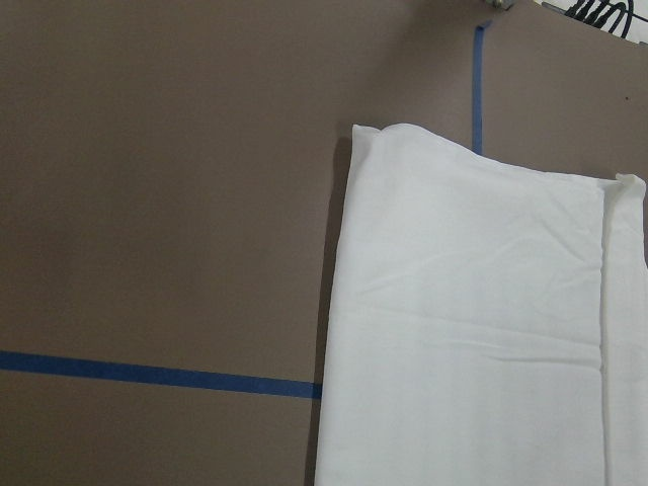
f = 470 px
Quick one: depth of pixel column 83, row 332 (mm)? 279
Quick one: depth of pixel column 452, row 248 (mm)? 371
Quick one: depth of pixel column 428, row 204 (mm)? 374
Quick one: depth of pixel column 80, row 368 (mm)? 273
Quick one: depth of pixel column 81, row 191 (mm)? 299
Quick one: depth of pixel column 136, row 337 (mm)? 287
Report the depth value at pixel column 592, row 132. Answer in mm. 462
